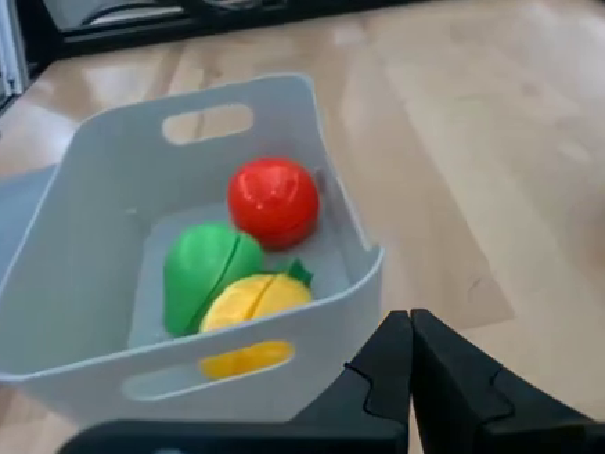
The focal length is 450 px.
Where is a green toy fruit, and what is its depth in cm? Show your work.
Position in the image: (215, 256)
Endpoints: (165, 306), (242, 232)
Span in the image = √((242 − 165)² + (306 − 232)²) = 107 px
Real span ≈ 5.0 cm
Depth = focal length × real span / span in the image = 450 × 5.0 / 107 = 21.0 cm
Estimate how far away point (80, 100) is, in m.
0.451
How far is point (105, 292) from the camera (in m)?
0.219
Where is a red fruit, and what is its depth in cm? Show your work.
Position in the image: (273, 193)
Endpoints: (274, 158), (274, 249)
Span in the image = 249 − 158 = 91 px
Real span ≈ 5.2 cm
Depth = focal length × real span / span in the image = 450 × 5.2 / 91 = 25.7 cm
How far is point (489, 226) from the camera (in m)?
0.267
